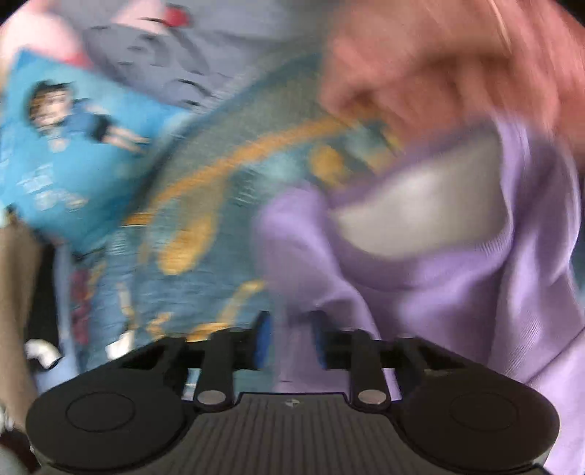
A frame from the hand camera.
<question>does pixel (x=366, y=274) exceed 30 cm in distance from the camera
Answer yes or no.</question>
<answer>No.</answer>
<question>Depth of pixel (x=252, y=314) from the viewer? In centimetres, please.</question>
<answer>22.2</answer>
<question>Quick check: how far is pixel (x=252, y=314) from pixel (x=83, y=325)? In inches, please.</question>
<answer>15.1</answer>
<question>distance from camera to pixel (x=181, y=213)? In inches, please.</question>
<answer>13.3</answer>
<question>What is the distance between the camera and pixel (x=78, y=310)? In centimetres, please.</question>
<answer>37.0</answer>
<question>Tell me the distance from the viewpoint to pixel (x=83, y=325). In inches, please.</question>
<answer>14.7</answer>
